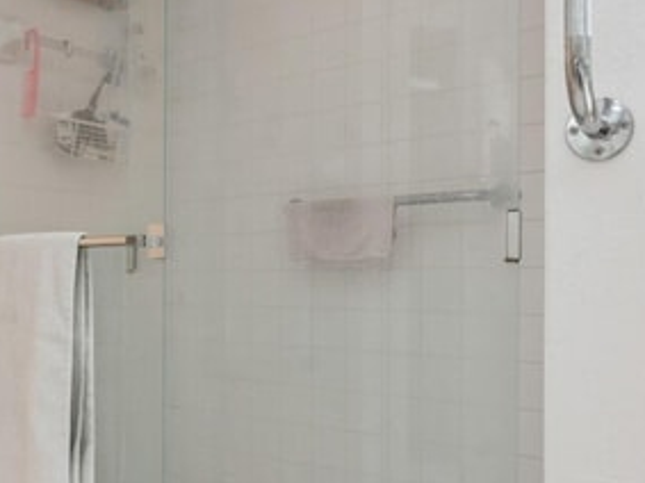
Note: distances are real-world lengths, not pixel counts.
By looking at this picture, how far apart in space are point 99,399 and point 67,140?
58cm

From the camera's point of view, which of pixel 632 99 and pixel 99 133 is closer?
pixel 632 99

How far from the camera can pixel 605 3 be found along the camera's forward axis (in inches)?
30.8

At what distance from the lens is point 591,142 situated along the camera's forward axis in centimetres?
78

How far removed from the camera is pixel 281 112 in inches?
60.9

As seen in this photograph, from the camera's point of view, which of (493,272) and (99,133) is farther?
(99,133)

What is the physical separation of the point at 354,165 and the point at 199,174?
12.3 inches

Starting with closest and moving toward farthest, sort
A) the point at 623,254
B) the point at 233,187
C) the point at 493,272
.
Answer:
the point at 623,254 < the point at 493,272 < the point at 233,187

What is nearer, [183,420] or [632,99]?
[632,99]

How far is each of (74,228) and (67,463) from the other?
49 centimetres

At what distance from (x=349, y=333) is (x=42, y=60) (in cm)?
96

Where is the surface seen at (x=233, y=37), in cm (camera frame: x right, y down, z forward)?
(-19, -43, 160)

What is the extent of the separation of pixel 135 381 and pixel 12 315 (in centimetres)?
29

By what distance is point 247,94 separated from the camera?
61.5 inches

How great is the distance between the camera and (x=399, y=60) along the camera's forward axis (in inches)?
56.9

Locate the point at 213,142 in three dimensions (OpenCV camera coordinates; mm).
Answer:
(-230, -204, 1544)

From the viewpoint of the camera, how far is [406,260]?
142cm

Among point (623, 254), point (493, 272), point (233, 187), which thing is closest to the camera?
point (623, 254)

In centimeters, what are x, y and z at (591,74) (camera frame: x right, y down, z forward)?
(25, -16, 76)

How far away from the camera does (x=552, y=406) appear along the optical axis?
31.8 inches

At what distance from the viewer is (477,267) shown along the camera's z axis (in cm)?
133

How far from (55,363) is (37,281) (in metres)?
0.17

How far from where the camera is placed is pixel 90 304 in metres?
1.49
